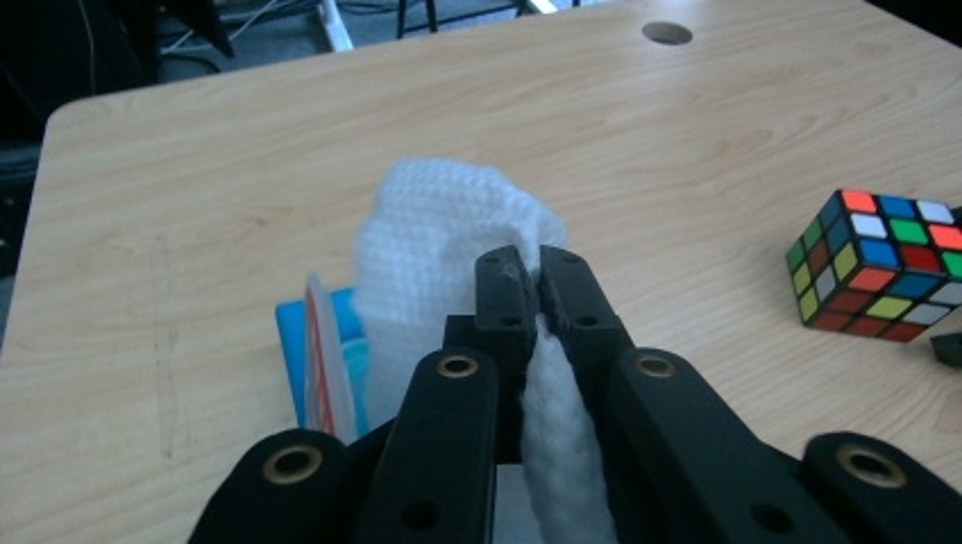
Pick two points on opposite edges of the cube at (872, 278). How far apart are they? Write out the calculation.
True size ≈ 7.5 cm
Edge pixels: (865, 334), (885, 195)
Size in pixels = √((885 - 865)² + (334 - 195)²) = 140 px
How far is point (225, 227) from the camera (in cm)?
32.2
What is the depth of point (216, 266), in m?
0.301
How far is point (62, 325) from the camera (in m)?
0.275
